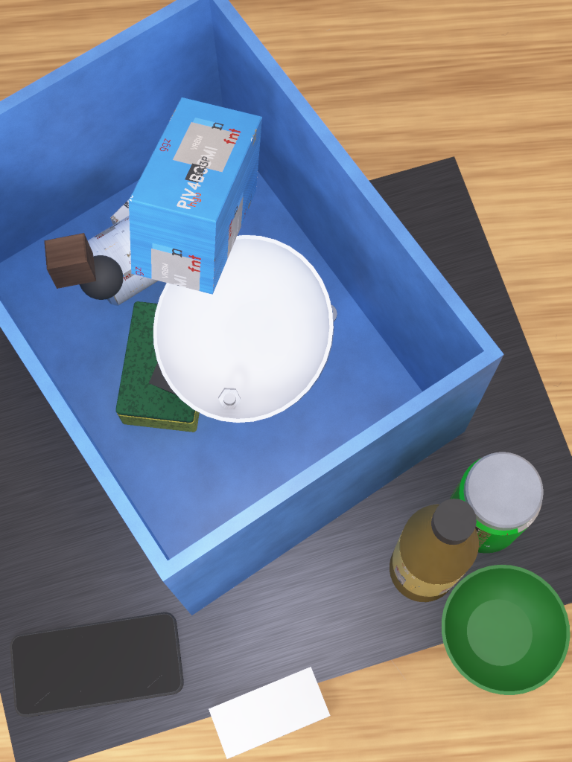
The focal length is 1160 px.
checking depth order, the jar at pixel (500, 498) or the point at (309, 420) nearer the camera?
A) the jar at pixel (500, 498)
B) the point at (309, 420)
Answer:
A
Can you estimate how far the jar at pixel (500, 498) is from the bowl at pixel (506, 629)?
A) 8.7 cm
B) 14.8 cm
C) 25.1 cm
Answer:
B
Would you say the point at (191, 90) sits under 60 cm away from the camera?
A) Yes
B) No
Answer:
B
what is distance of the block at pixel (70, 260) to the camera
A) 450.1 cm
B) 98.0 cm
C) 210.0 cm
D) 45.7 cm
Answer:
B
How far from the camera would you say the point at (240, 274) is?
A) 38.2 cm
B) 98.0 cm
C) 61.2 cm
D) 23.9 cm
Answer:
B
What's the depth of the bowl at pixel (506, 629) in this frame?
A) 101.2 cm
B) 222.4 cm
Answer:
A
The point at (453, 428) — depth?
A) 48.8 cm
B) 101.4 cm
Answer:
B
